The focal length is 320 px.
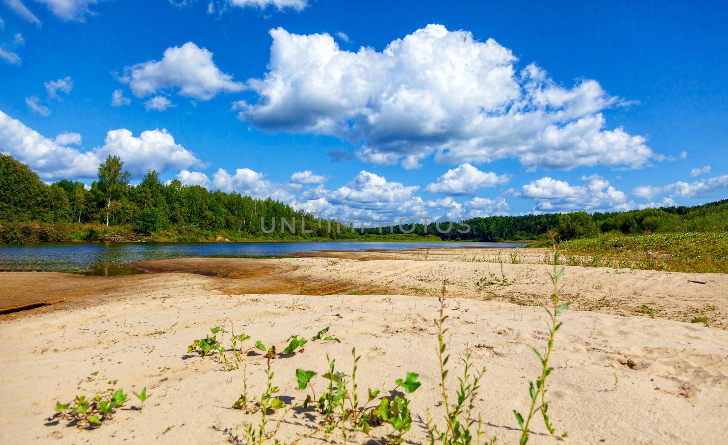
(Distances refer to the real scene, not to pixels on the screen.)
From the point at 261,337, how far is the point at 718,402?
488 cm

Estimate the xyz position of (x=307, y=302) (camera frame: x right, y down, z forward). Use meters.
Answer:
(-1.35, 1.91, 7.72)

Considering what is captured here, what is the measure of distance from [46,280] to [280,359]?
17227 mm

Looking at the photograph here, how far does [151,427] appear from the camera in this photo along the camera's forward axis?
2594 millimetres

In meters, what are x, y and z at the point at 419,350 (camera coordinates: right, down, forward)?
(0.70, 1.60, 4.04)

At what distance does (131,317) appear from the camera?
22.0 feet

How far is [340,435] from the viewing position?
8.19ft

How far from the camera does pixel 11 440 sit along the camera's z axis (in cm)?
246

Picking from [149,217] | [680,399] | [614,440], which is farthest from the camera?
[149,217]

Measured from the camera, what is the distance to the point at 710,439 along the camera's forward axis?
2.29 meters

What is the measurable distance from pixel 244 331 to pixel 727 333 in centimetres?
716

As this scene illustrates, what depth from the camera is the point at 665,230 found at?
3164 cm

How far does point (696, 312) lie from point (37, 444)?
32.1 feet

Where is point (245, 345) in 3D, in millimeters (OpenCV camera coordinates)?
(-1611, 1660, 4359)

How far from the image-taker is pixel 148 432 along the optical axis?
254 centimetres

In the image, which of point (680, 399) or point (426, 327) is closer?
point (680, 399)

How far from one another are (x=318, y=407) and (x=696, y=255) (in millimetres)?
18934

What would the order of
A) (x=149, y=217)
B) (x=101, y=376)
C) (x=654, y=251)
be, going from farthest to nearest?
(x=149, y=217) → (x=654, y=251) → (x=101, y=376)

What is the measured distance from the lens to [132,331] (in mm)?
5520

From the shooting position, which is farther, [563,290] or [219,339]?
[563,290]

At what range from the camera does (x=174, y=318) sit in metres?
6.37

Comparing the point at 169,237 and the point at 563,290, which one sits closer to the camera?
the point at 563,290

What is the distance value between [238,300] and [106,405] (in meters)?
5.53
